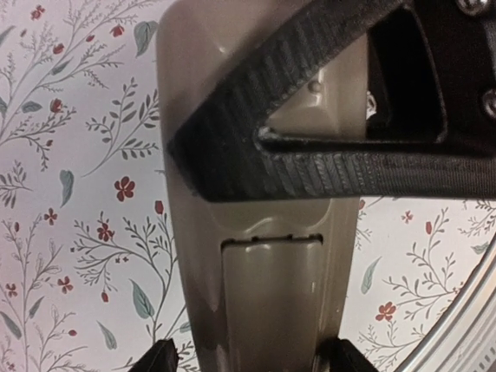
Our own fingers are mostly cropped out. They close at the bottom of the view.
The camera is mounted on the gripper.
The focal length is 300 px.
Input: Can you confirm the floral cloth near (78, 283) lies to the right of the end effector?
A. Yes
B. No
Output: B
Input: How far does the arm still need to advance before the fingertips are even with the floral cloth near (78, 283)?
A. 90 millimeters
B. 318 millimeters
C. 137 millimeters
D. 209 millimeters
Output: A
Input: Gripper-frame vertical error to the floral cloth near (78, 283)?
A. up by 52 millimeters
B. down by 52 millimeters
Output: B
